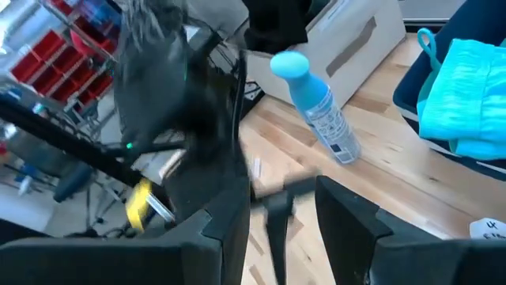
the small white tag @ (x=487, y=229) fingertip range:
34.3 centimeters.
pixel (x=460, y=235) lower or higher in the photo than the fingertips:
Lower.
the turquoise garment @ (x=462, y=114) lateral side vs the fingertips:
Right.
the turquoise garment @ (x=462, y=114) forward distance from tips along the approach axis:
14.4 centimeters.
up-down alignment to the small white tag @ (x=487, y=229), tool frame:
Down: 14.7 centimeters.
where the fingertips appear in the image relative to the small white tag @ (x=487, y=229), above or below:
Above.
